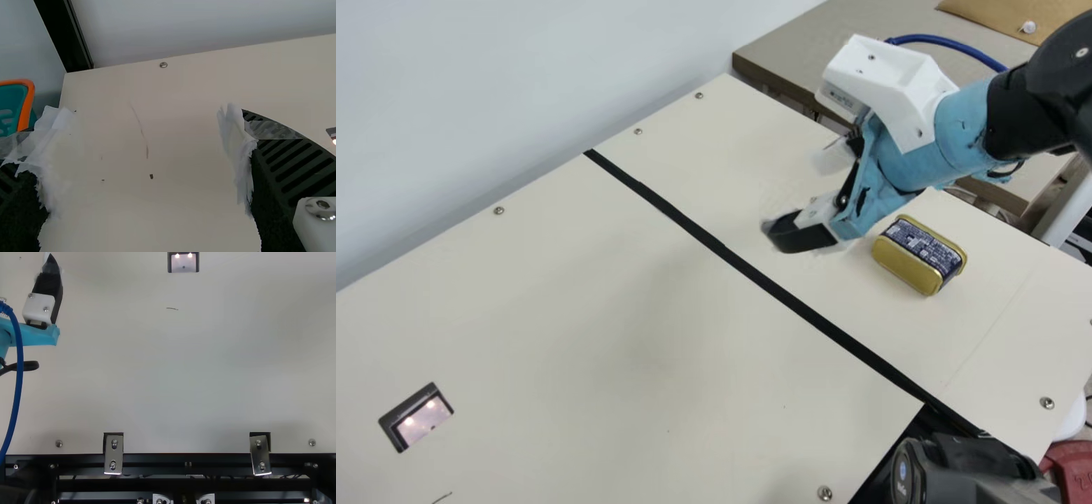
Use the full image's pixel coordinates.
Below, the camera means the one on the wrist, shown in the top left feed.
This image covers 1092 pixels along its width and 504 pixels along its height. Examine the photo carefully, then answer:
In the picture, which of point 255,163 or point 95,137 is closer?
point 255,163

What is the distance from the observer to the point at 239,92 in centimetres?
38.9

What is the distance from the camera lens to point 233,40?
1.606 ft

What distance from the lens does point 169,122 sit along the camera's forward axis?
0.363m

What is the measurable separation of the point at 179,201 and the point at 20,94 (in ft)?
0.830

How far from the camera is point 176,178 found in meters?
0.313

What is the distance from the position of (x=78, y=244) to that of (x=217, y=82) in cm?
28.4

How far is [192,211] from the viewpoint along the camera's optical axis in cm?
28.9

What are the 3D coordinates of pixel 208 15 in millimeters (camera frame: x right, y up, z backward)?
(71, 192, -448)

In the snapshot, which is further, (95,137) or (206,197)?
(95,137)

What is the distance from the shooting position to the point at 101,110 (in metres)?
0.383

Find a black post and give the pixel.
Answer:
(59,16)

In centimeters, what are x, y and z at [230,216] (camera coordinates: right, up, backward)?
(6.7, -9.6, -28.3)

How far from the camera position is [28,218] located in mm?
90

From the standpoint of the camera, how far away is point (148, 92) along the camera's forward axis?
15.69 inches

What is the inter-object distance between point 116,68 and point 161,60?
0.076m

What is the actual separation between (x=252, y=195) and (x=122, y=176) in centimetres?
24.2

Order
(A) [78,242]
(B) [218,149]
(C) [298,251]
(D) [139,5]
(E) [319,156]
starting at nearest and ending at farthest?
(C) [298,251] → (E) [319,156] → (A) [78,242] → (B) [218,149] → (D) [139,5]
